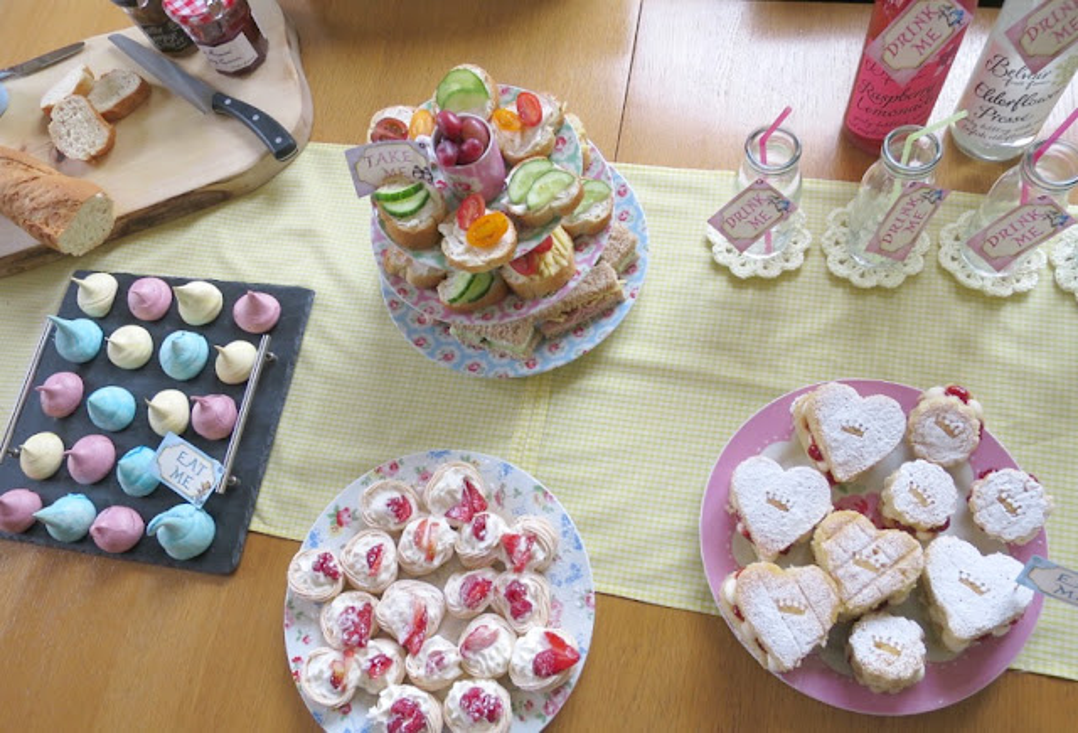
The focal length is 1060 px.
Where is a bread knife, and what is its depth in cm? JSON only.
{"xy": [209, 96], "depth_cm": 109.8}
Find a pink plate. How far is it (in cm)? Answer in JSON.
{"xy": [816, 669], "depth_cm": 78.9}
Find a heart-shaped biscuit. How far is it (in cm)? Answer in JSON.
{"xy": [972, 592], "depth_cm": 76.4}
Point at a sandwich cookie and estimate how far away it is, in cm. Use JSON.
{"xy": [780, 612], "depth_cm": 76.6}
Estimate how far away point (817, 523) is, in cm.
80.8
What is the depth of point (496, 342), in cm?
91.7
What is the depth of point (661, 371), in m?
0.939
